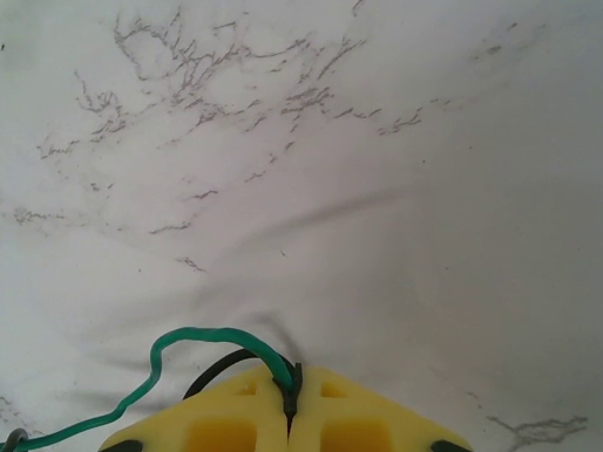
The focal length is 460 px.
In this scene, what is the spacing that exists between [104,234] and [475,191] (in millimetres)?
119

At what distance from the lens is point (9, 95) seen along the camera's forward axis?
18.3 centimetres

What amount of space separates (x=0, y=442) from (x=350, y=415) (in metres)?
0.178

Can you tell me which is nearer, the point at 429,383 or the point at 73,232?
the point at 429,383

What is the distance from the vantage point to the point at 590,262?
93mm

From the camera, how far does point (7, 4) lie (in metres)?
0.184

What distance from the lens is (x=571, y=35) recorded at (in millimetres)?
95

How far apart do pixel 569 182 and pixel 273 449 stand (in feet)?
0.253

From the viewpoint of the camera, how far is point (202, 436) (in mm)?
73

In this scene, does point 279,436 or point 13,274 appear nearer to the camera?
point 279,436

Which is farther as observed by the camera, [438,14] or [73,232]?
[73,232]

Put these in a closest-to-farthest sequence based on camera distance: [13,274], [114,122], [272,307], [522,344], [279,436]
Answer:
[279,436]
[522,344]
[272,307]
[114,122]
[13,274]

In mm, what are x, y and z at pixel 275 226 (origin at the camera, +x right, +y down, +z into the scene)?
(-7, 0, 126)

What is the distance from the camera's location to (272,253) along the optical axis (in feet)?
0.414

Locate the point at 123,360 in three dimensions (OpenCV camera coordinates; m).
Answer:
(-0.059, 0.044, 0.151)

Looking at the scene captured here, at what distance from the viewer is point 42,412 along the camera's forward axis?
6.69 inches

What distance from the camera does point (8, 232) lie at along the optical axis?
0.181 meters

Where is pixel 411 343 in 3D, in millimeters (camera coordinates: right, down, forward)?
(25, 27, 109)

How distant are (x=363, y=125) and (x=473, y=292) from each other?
0.047m

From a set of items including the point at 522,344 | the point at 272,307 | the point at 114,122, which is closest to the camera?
the point at 522,344

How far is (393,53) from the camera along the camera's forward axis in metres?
0.112

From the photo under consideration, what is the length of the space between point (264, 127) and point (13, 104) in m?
0.121
